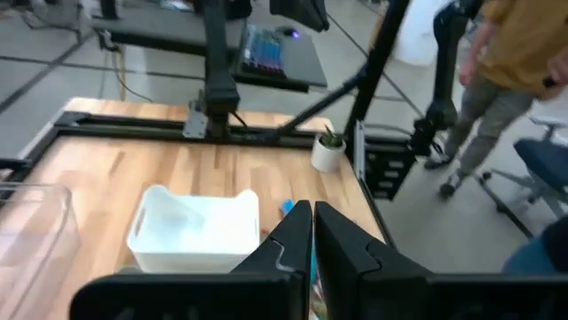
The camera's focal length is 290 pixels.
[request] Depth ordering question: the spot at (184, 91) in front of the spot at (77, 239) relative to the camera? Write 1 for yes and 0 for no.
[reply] 0
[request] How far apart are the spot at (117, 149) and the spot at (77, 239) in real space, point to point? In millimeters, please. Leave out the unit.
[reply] 248
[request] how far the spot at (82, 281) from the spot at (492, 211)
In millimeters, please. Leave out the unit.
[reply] 2414
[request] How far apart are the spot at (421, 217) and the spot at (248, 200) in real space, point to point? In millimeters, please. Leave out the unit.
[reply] 1664
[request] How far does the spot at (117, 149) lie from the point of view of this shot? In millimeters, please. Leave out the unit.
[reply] 669
